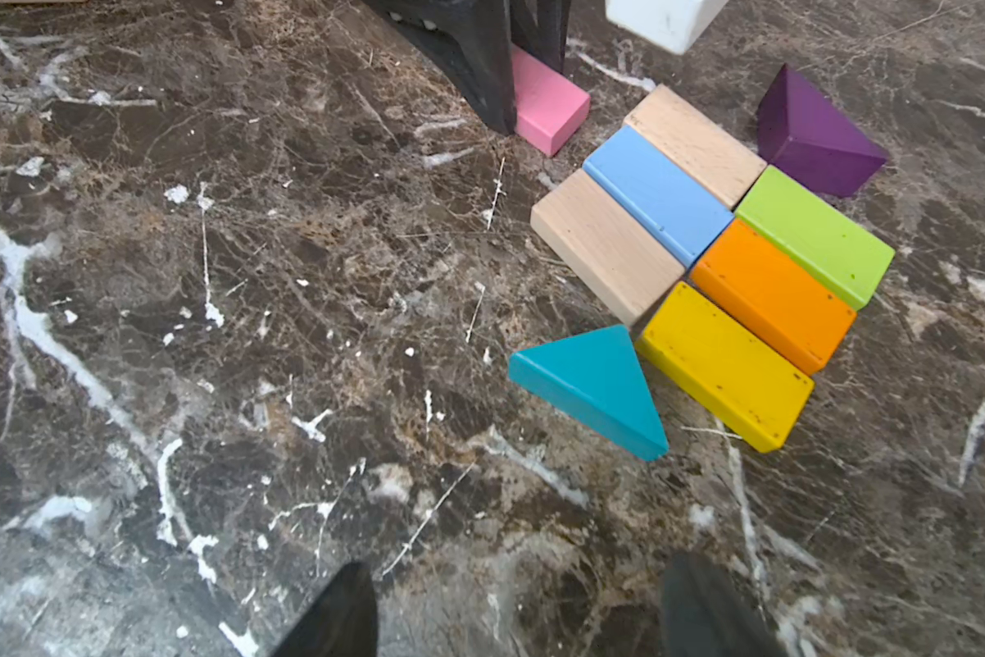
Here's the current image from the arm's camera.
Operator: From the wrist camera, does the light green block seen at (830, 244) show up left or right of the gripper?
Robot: right
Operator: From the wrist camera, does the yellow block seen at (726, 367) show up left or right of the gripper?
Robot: right
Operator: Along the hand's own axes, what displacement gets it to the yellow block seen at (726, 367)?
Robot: 73 mm right; 32 mm down; 104 mm forward
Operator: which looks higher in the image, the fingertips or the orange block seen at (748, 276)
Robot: the orange block seen at (748, 276)
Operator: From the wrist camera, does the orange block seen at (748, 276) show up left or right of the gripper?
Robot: right
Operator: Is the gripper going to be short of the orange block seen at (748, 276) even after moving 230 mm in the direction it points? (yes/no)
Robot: no
